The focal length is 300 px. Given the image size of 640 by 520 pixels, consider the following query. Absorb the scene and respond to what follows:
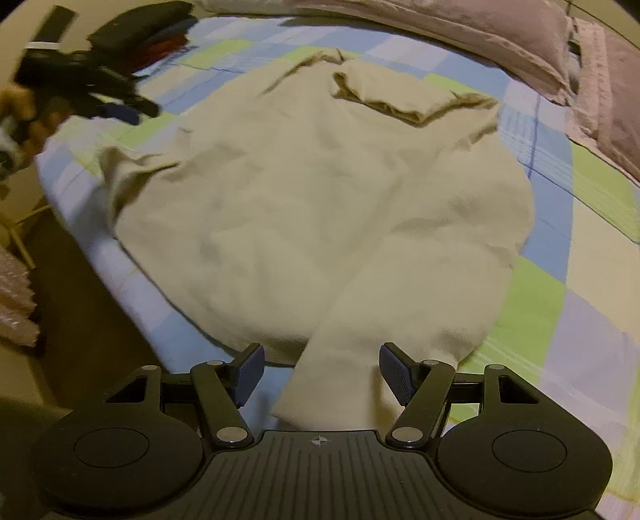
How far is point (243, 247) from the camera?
27.4 cm

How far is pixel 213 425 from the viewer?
6.0cm

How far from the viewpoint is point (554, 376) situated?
0.689 feet

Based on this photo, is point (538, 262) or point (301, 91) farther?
point (301, 91)

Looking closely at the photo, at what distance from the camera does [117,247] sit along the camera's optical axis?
0.30 m

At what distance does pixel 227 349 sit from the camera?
0.24 metres

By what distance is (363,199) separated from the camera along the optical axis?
0.985 feet

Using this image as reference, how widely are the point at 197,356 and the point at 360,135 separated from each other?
326mm

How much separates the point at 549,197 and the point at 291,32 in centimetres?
75.5

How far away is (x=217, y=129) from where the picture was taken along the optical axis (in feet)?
1.29

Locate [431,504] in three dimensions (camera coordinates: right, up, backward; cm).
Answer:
(1.9, -3.9, -3.7)

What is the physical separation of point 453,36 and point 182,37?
0.69m

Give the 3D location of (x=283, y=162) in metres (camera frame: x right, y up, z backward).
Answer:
(-0.045, 0.136, -0.342)

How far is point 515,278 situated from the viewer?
0.26 metres

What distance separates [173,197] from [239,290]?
0.561 feet

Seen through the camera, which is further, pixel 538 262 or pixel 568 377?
pixel 538 262

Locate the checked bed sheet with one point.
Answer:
(580, 280)

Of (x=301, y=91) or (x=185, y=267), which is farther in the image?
(x=301, y=91)
